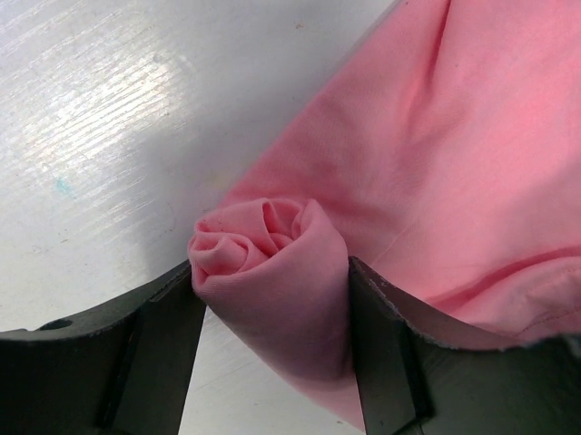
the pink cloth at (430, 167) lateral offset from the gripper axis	right by 7 cm
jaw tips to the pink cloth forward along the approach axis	3 cm
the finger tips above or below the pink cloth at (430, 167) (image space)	below
